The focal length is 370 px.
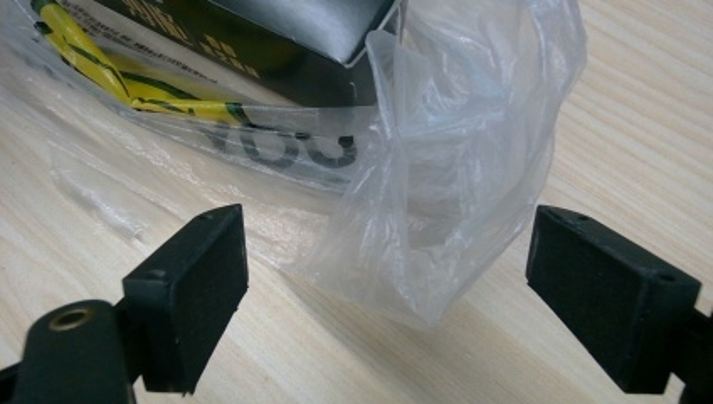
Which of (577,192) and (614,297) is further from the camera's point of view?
(577,192)

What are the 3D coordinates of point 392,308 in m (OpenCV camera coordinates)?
(0.017, 0.049, 0.167)

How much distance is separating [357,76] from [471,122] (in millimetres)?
67

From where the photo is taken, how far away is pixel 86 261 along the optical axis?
0.179m

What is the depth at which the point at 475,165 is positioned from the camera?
18.2 cm

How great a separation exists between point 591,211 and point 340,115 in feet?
0.432

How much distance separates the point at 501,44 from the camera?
202 mm

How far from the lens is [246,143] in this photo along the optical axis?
0.628 feet

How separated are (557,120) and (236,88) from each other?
173 mm

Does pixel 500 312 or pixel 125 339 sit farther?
pixel 500 312

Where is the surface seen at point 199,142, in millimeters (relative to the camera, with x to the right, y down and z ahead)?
(-83, -32, 194)

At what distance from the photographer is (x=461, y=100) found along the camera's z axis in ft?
0.632

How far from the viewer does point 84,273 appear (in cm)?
17.7

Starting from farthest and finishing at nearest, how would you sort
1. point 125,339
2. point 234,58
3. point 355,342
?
point 234,58 → point 355,342 → point 125,339

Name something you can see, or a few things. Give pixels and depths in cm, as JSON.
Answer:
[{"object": "box", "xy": [278, 26], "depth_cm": 15.2}, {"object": "bag", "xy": [446, 194], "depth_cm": 17.8}]

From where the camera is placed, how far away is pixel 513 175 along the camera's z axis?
18.1 cm

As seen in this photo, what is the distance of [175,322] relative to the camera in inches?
2.52

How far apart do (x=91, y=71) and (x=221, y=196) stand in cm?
9.7
